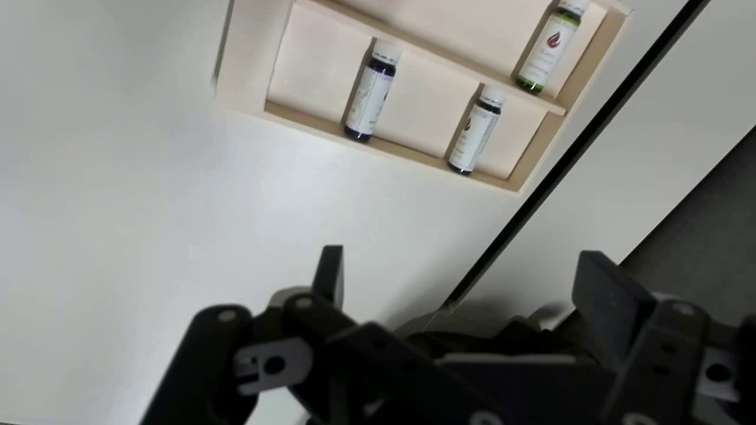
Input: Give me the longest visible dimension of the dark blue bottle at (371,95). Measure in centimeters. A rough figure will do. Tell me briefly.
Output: Around 8cm long.
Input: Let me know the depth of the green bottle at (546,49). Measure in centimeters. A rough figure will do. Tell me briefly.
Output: About 35cm from the camera.
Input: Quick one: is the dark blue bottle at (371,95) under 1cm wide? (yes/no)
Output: No.
